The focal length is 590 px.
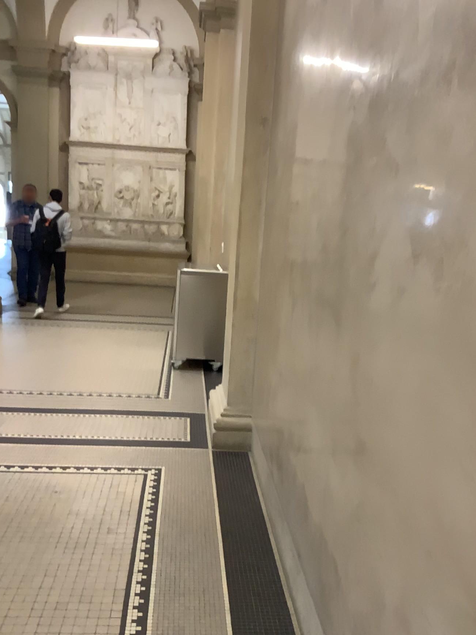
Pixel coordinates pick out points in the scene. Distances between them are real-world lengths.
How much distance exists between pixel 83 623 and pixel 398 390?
5.24ft

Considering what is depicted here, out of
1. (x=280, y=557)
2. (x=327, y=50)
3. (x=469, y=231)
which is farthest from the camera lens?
(x=280, y=557)

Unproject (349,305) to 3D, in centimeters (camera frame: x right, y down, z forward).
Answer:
(35, -4, 184)

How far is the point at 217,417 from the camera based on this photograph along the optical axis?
415 centimetres

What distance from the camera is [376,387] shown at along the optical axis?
5.03ft

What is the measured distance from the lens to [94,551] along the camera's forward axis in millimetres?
2657

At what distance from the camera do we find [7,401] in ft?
15.0

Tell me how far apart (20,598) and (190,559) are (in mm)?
721

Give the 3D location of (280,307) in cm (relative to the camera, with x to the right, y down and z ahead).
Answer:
(22, -5, 301)

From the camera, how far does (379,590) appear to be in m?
1.43

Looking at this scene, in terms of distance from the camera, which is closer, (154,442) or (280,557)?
(280,557)

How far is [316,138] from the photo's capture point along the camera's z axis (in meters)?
2.36

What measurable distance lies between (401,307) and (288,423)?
53.6 inches

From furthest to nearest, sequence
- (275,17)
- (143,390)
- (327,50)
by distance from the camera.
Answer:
(143,390) → (275,17) → (327,50)

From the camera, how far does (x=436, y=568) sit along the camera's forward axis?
3.68ft

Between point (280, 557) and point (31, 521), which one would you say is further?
point (31, 521)

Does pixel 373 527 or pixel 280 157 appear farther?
pixel 280 157

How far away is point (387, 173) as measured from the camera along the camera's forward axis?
59.8 inches

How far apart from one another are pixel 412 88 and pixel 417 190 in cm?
25

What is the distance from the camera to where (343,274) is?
75.6 inches

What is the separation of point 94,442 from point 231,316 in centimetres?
125

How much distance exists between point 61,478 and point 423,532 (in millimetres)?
2645

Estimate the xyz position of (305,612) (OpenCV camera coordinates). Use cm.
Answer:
(25, 109, 217)
